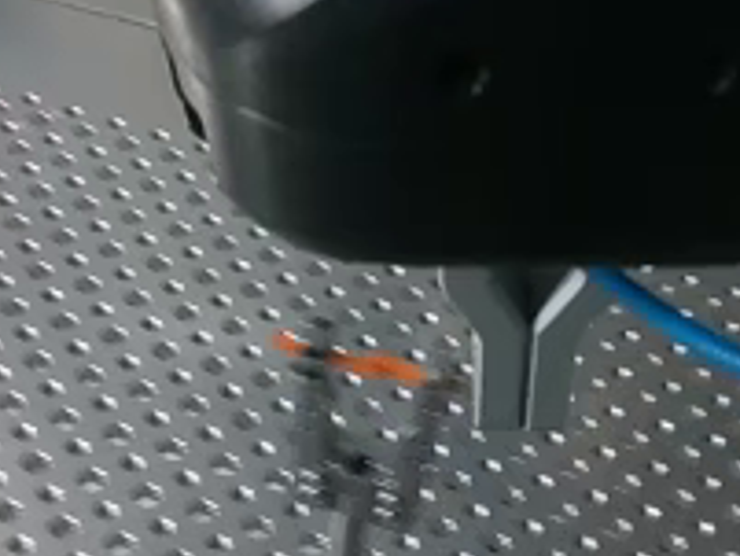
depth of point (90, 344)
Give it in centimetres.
approx. 42.6 cm
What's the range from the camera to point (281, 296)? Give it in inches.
approx. 17.6 in
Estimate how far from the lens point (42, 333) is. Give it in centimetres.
approx. 42.7 cm
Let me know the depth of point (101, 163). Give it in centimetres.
approx. 49.0 cm
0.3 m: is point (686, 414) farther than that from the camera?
yes
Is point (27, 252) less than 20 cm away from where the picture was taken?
no
